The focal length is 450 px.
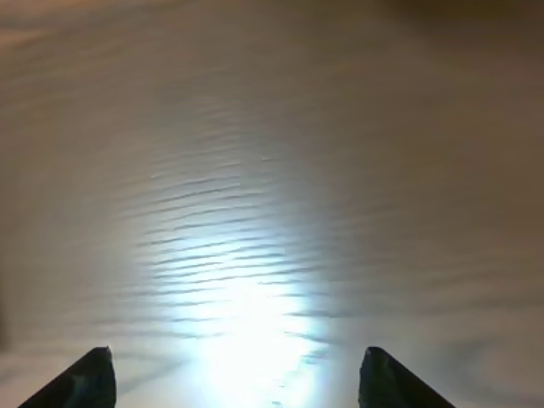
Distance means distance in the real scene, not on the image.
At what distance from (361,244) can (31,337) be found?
0.642 feet

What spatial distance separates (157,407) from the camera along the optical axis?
10.10 inches

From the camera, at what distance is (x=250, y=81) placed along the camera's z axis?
0.20 meters

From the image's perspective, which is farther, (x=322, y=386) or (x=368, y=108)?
(x=322, y=386)

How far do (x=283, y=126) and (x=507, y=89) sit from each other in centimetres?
9.4

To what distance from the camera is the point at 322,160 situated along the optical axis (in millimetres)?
210

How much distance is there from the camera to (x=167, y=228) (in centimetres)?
22.5

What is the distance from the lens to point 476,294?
0.22m

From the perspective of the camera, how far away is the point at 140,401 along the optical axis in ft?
0.84

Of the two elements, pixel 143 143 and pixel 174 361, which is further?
pixel 174 361

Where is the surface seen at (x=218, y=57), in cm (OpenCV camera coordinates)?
(-2.4, -6.5, 20.1)

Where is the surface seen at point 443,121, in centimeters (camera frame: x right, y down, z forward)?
(7.3, -3.5, 20.1)

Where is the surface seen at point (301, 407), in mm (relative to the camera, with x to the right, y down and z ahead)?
(16, 113, 248)

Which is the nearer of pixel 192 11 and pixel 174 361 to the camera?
pixel 192 11

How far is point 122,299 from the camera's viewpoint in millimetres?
239

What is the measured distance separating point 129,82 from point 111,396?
6.10 inches

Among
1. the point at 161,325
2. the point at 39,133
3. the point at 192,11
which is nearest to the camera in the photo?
the point at 192,11

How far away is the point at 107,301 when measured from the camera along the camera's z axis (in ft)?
0.79

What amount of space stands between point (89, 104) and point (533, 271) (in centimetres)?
22.3

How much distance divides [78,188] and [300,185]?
0.11 meters

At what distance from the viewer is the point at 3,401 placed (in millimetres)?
266

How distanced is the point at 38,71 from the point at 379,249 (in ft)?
0.60

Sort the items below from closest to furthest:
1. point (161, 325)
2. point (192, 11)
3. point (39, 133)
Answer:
point (192, 11), point (39, 133), point (161, 325)
